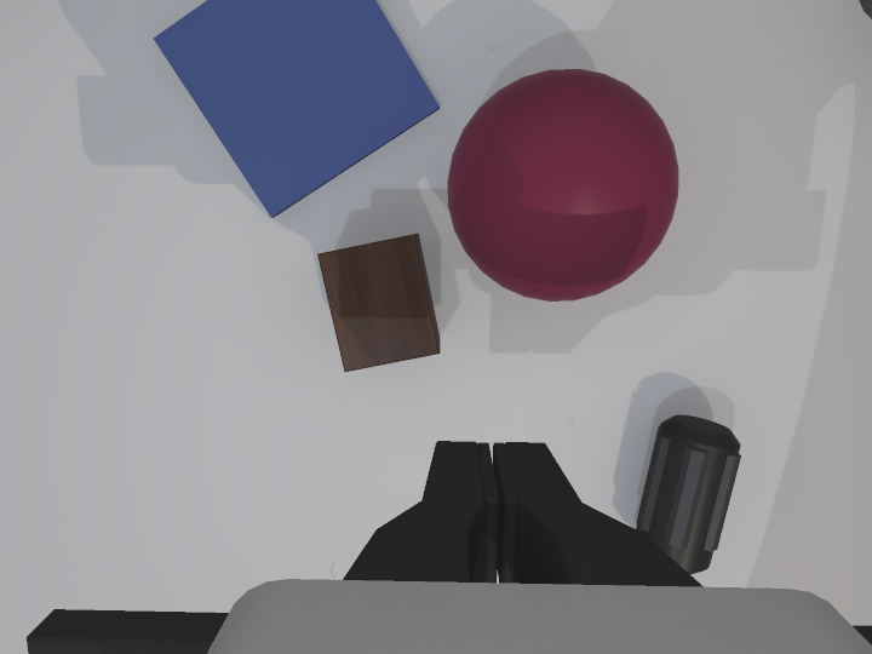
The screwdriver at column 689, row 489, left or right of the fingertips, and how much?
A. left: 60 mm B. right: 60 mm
B. right: 60 mm
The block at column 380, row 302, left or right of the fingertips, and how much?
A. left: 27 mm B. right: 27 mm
A. left: 27 mm
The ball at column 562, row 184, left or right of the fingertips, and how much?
Right: 15 mm
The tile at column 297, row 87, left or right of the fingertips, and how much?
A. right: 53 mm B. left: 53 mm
B. left: 53 mm
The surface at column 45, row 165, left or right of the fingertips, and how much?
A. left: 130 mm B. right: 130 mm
A. left: 130 mm
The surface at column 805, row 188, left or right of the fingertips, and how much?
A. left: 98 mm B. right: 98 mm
B. right: 98 mm
